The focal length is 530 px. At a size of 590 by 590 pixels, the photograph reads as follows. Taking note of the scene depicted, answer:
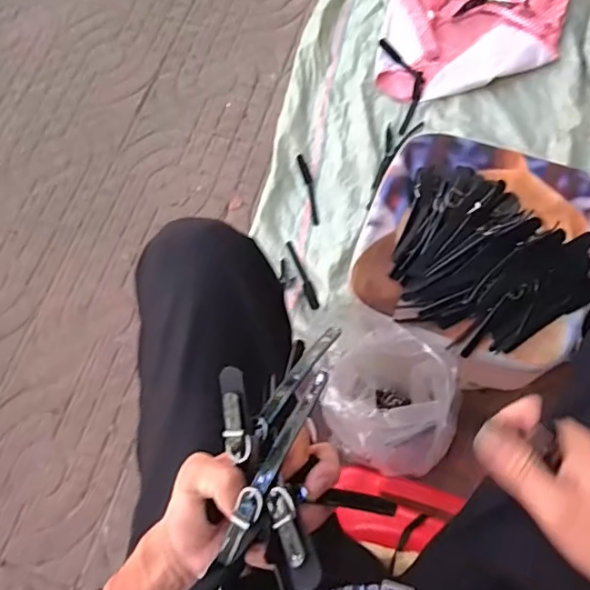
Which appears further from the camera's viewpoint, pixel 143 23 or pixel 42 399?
pixel 143 23

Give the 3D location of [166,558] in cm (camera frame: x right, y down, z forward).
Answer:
(-7.9, 16.5, 37.0)

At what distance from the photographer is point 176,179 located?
3.302 feet

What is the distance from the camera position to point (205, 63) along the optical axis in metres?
1.09

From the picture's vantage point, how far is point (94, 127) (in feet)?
3.55

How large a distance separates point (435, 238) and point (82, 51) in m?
0.97

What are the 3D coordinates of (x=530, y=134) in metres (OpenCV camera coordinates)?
(0.436, -0.298, 0.913)

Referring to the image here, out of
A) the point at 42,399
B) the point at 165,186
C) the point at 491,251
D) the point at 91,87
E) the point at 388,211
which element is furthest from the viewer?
the point at 91,87

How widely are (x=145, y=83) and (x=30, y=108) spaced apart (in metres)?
0.24

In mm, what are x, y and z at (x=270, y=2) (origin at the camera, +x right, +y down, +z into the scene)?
(-53, -649, 1123)

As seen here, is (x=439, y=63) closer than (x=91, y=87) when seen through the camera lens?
Yes

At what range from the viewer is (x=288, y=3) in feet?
3.67

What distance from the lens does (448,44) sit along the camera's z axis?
38.17 inches

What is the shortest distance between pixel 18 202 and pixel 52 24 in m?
0.47

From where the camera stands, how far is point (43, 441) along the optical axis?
0.89 meters

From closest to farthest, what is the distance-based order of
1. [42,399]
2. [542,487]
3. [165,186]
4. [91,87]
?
[542,487] < [42,399] < [165,186] < [91,87]

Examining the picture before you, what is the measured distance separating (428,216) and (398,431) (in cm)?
23.7

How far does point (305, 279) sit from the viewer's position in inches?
35.70

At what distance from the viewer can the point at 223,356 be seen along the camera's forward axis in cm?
43.1

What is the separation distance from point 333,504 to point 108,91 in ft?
3.34

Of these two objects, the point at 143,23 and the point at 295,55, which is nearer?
the point at 295,55

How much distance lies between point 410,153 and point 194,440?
0.43m

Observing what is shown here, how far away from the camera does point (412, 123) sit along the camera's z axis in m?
0.96
